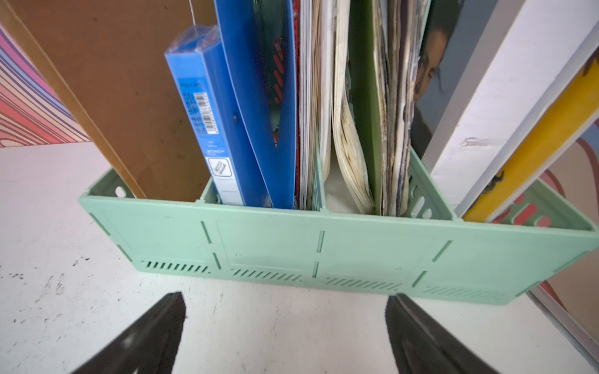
Operator: What's the sideways correction so the jaws line up with the mint-green file organiser at pixel <324, 245>? A rough figure will do. Spell it out.
Robot: Right twenty-two millimetres
Operator: how much further forward from the gripper tips to the mint-green file organiser at pixel <324, 245>
A rough figure will do. Spell it out.
Robot: Fifty-three millimetres
